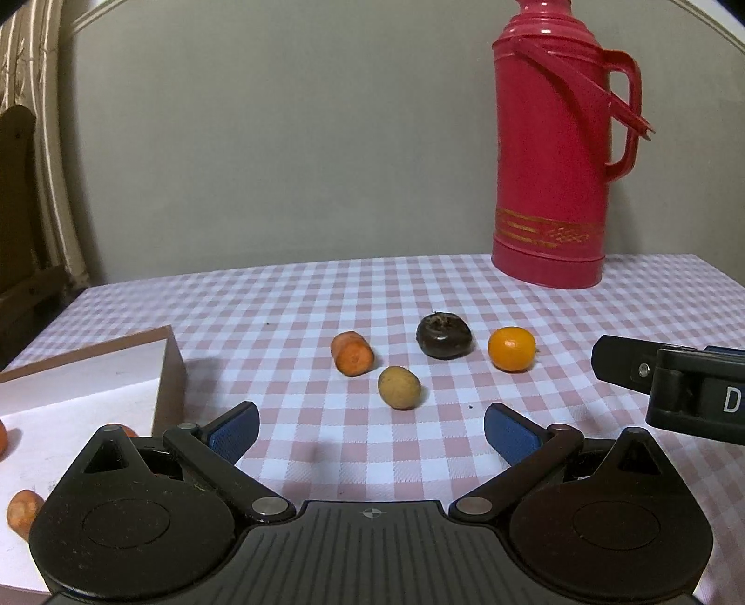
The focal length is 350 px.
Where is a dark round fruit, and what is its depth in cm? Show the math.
Position in the image: (443, 335)
Opposite edges: (416, 336), (472, 336)
Size in the image = 472 − 416 = 56 px
Physical size ≈ 4.4 cm
Depth = focal length × physical size ÷ size in the image = 350 × 4.4 ÷ 56 = 27.5 cm
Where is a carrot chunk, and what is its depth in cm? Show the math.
Position in the image: (353, 352)
Opposite edges: (344, 332), (360, 375)
Size in the image = √((360 − 344)² + (375 − 332)²) = 46 px
Physical size ≈ 3.3 cm
Depth = focal length × physical size ÷ size in the image = 350 × 3.3 ÷ 46 = 25.1 cm
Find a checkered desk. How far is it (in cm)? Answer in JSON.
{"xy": [289, 307], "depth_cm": 35.6}
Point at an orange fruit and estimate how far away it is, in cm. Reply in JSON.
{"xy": [511, 348], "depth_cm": 23.0}
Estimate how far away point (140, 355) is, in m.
0.234
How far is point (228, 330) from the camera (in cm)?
32.2
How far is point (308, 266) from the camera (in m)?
0.455
